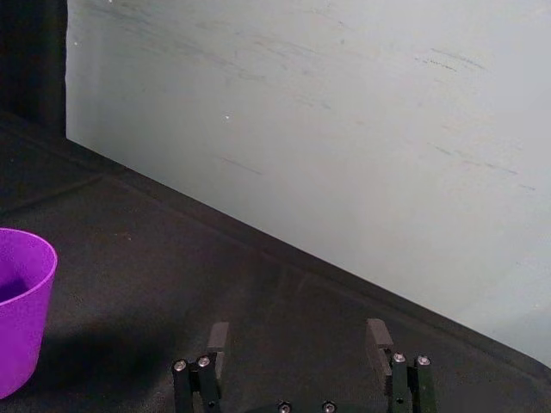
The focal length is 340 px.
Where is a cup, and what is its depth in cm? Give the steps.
Position in the image: (27, 257)
Edges: (28, 233), (28, 378)
Size in pixels = 378 - 233 = 145 px
Real size: about 9.0 cm
Depth = focal length * real size / size in pixels = 340 * 9.0 / 145 = 21.1 cm
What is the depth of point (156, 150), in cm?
80.4
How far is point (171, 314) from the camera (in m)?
0.283
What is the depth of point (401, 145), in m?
0.629
